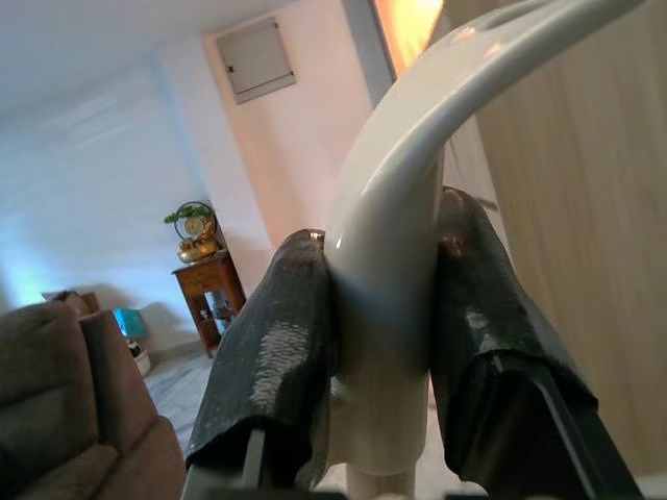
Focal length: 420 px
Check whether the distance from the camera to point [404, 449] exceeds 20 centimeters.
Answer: nope
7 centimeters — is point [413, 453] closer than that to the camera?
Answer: nope
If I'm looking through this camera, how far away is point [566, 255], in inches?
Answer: 38.2
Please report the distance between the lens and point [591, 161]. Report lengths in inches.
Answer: 35.9
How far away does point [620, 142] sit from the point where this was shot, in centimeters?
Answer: 89.6
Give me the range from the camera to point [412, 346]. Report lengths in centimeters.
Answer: 7.8
